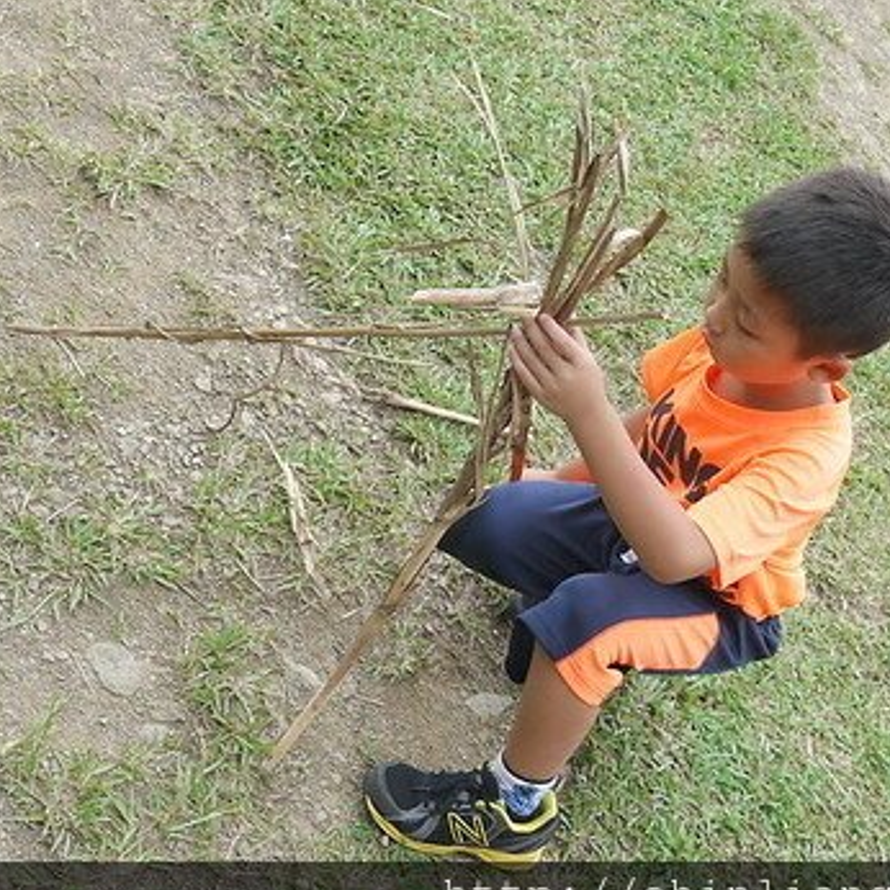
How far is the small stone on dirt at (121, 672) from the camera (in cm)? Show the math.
Edges: (89, 667), (148, 667)
Physical size ≈ 9.8 cm
Size in pixels = 148 − 89 = 59 px
Focal length ≈ 1370 px
Depth = focal length × physical size ÷ size in pixels = 1370 × 9.8 ÷ 59 = 227.6 cm
